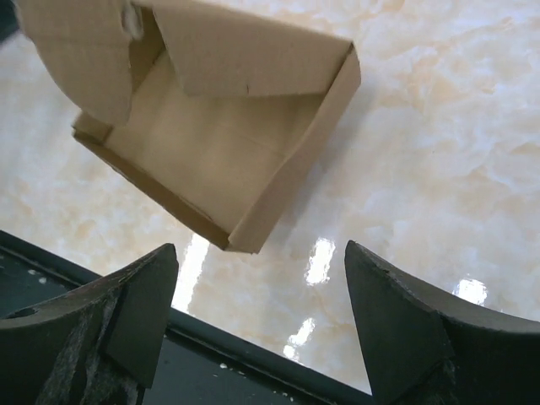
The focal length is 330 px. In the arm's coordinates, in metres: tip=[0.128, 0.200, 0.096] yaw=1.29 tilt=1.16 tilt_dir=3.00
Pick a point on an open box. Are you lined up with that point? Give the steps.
Open box: at (219, 143)
Going straight down, the gripper lands at: (302, 266)
Offset right in the image ≈ -0.057 m
Offset up in the image ≈ 0.092 m
Image right, in the arm's axes = (cos(yaw), sin(yaw)) = (cos(1.29), sin(1.29)) = (0.277, 0.961)
Image up, in the arm's axes = (-sin(yaw), cos(yaw)) = (-0.961, 0.277)
Move = offset right × image right + offset up × image up = -0.057 × (0.277, 0.961) + 0.092 × (-0.961, 0.277) = (-0.104, -0.029) m
Goal = tip + move = (0.128, 0.200) + (-0.104, -0.029) = (0.024, 0.171) m
Distance to move = √((-0.104)² + (-0.029)²) = 0.108 m
Lined up (within 0.02 m)? 0.108 ≥ 0.02, so no
